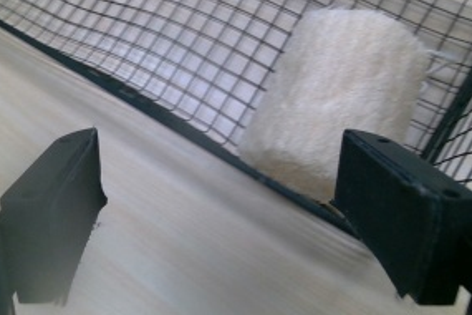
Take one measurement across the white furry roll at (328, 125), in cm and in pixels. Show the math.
Actual span ≈ 8.2 cm
Endpoints: (298, 191), (380, 14)
Apparent span = √((380 − 298)² + (191 − 14)²) = 195 px
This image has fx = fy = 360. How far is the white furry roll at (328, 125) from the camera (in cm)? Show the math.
Depth = focal length × actual span / apparent span = 360 × 8.2 / 195 = 15.1 cm
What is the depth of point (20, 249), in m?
0.068
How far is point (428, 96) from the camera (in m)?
0.189
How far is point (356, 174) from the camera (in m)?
0.089
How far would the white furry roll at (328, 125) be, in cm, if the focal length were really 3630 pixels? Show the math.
Depth = focal length × actual span / apparent span = 3630 × 8.2 / 195 = 152.6 cm
